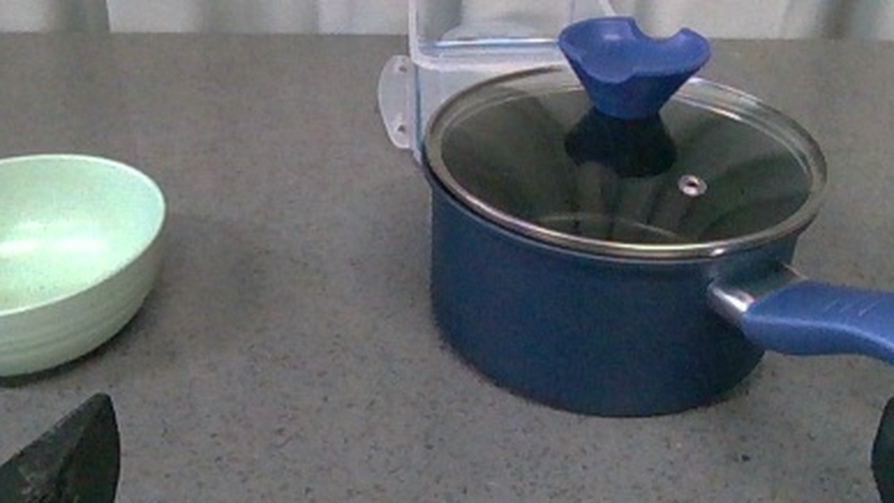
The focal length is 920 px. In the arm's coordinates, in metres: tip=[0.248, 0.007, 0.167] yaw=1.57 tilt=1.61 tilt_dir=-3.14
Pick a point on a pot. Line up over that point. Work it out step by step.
Pot: at (548, 289)
Going straight down, the gripper lands: below the image
Gap right in the image ≈ 0.043 m
Gap up in the image ≈ 0.223 m
Image right, in the arm's axes = (cos(yaw), sin(yaw)) = (cos(1.57), sin(1.57)) = (0.001, 1.000)
Image up, in the arm's axes = (-sin(yaw), cos(yaw)) = (-1.000, 0.001)
Move = gap right * image right + gap up * image up = 0.043 * (0.001, 1.000) + 0.223 * (-1.000, 0.001) = (-0.223, 0.043) m
Target = tip + move = (0.248, 0.007) + (-0.223, 0.043) = (0.025, 0.050) m
Distance to move = sqrt((-0.223)^2 + 0.043^2) = 0.227 m
Already lined up (within 0.02 m)? 0.227 >= 0.02, so no
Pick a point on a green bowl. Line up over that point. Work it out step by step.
Green bowl: at (3, 266)
Going straight down, the gripper lands: below the image
Gap right in the image ≈ -0.215 m
Gap up in the image ≈ 0.314 m
Image right, in the arm's axes = (cos(yaw), sin(yaw)) = (cos(1.57), sin(1.57)) = (0.001, 1.000)
Image up, in the arm's axes = (-sin(yaw), cos(yaw)) = (-1.000, 0.001)
Move = gap right * image right + gap up * image up = -0.215 * (0.001, 1.000) + 0.314 * (-1.000, 0.001) = (-0.314, -0.215) m
Target = tip + move = (0.248, 0.007) + (-0.314, -0.215) = (-0.066, -0.208) m
Distance to move = sqrt((-0.314)^2 + (-0.215)^2) = 0.381 m
Already lined up (within 0.02 m)? 0.381 >= 0.02, so no
